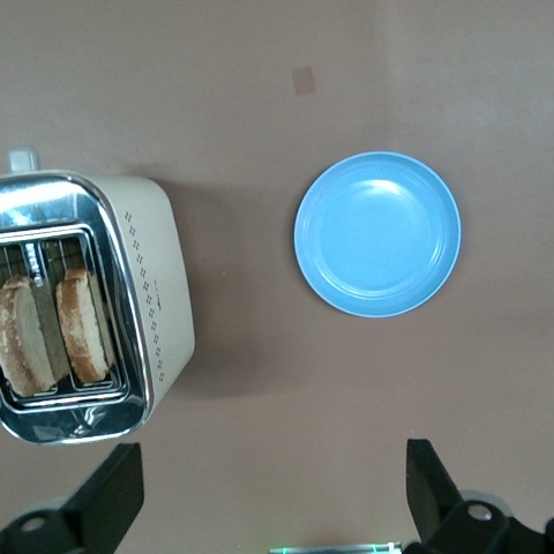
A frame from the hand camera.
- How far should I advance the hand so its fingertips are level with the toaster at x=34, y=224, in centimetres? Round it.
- ~22 centimetres.
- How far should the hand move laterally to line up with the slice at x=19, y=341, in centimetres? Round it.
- 22 centimetres left.
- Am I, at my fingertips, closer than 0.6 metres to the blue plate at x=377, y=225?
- Yes.
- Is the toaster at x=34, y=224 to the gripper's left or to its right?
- Left.
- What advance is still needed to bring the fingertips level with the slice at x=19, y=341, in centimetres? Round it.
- ~19 centimetres.
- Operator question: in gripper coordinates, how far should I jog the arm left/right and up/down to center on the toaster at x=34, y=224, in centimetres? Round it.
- 22 centimetres left, 9 centimetres up.
